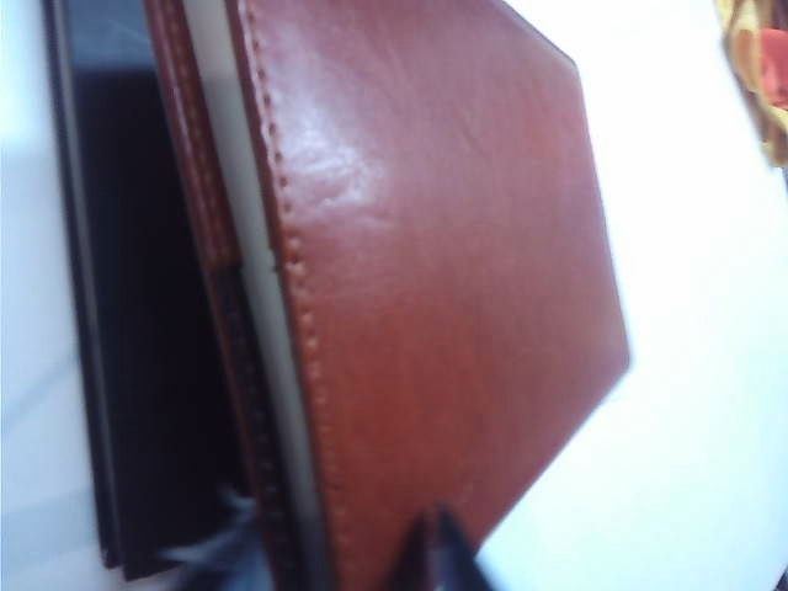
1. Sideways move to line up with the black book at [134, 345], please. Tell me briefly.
From here, 62 mm to the left.
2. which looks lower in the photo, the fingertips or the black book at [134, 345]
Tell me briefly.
In the photo, the fingertips appear lower than the black book at [134, 345].
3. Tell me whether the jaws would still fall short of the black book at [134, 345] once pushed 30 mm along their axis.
yes
